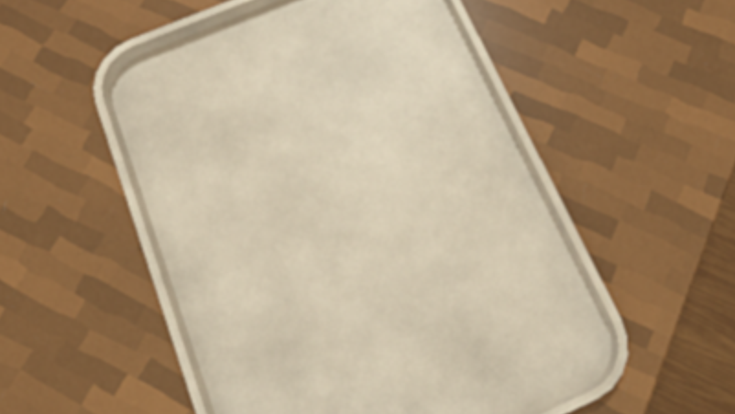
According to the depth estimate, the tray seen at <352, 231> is 35 centimeters from the camera.
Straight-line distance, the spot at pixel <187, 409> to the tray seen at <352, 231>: 14 centimeters.
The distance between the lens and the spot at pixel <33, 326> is 36 centimeters.
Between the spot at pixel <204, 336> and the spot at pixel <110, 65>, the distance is 18 centimeters.
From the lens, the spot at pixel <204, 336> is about 35 centimeters away.
